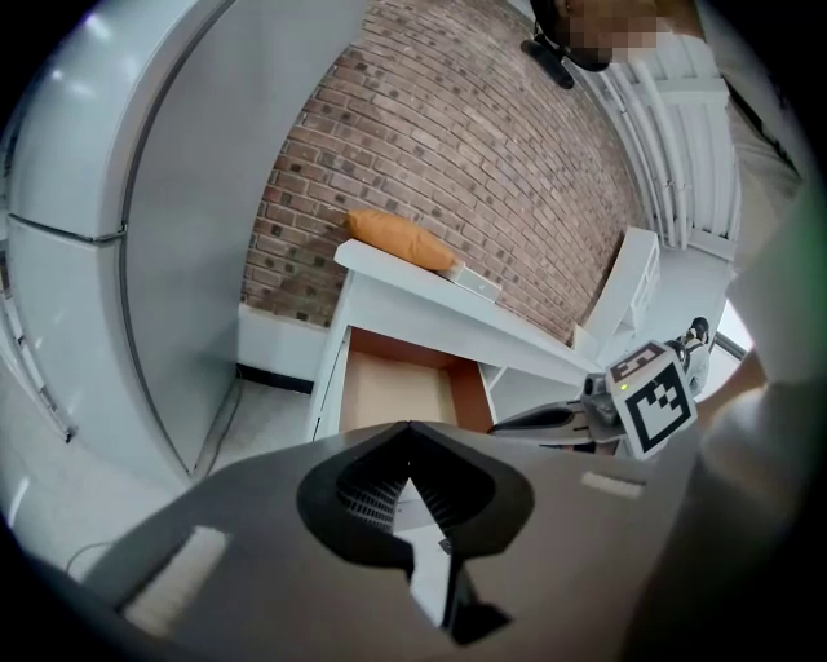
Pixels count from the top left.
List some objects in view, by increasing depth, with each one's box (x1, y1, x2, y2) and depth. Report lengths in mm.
1. white drawer cabinet: [306, 240, 597, 441], 388 mm
2. orange pillow: [346, 209, 456, 270], 571 mm
3. white box: [438, 262, 501, 303], 672 mm

